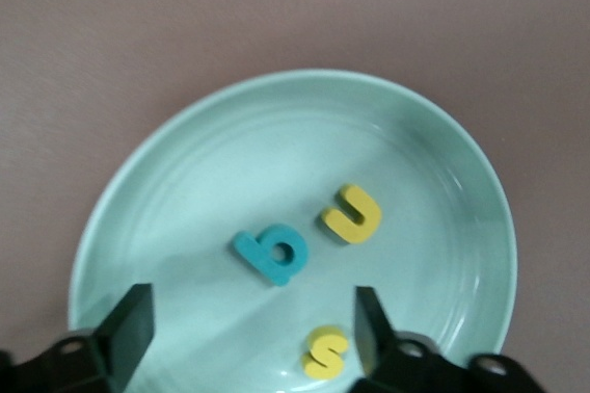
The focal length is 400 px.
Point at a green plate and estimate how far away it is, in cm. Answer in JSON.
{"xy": [208, 173], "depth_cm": 17.6}
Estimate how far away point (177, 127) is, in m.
0.153
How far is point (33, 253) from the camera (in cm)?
17.3
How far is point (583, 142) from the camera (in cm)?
22.5
